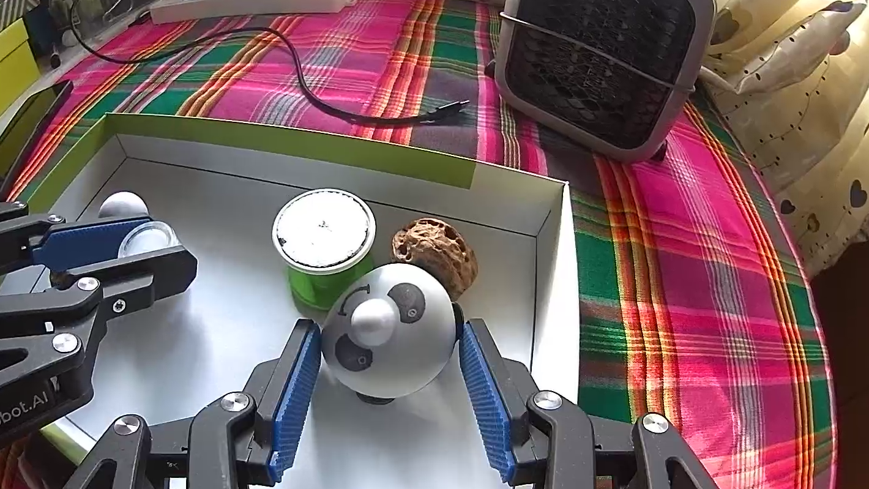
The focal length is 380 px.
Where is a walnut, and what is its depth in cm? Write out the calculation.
Pixel: (439, 253)
Endpoints: (401, 228), (475, 279)
Size in the image = √((475 - 401)² + (279 - 228)²) = 90 px
Physical size ≈ 3.1 cm
Depth = focal length × physical size / size in the image = 380 × 3.1 / 90 = 13.1 cm
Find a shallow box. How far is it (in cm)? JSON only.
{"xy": [549, 253], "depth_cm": 13.6}
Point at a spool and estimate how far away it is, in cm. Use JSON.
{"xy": [324, 240], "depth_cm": 11.8}
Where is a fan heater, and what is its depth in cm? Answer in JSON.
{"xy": [604, 38], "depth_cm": 15.1}
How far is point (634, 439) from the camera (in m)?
0.06
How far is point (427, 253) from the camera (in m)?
0.12
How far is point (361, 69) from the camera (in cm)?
25.0
